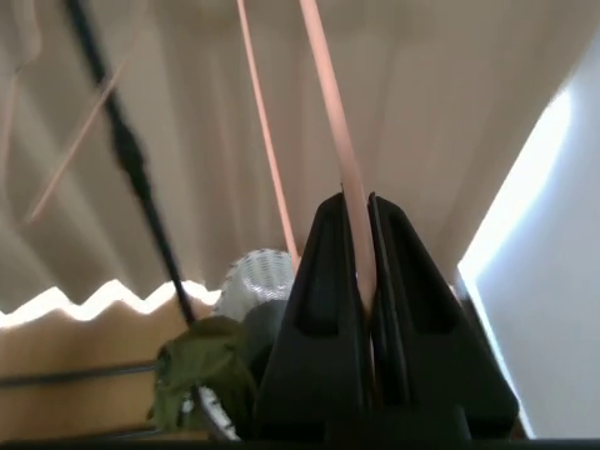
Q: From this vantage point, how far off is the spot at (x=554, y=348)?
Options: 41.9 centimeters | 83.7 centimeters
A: 83.7 centimeters
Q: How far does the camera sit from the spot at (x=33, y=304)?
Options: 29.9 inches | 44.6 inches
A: 44.6 inches
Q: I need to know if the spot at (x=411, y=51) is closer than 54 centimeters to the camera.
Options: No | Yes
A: No
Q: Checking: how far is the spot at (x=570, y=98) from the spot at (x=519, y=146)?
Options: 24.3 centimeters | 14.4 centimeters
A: 14.4 centimeters
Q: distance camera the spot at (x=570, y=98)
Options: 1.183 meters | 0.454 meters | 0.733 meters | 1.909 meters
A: 0.733 meters
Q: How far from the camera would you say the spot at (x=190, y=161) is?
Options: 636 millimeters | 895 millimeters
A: 895 millimeters
